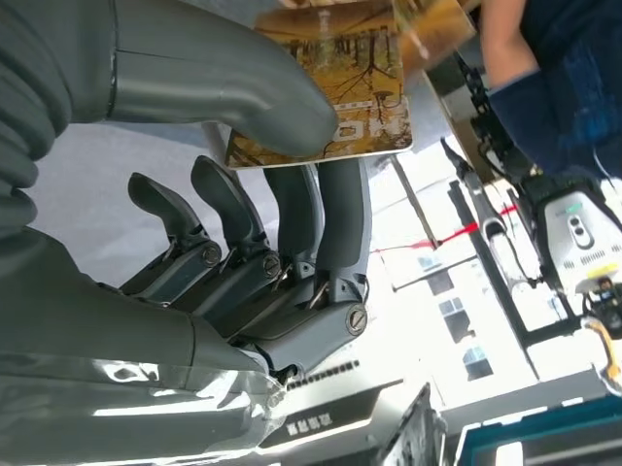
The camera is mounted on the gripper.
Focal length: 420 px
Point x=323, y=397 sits 5.4 m from the camera.
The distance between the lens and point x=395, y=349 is 5.4 m.
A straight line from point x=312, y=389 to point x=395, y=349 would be 1.2 m long.
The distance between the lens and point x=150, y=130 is 1.9 m.
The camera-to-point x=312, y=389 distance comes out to 5.5 m.
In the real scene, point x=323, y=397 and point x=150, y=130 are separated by 4.5 m, point to point.
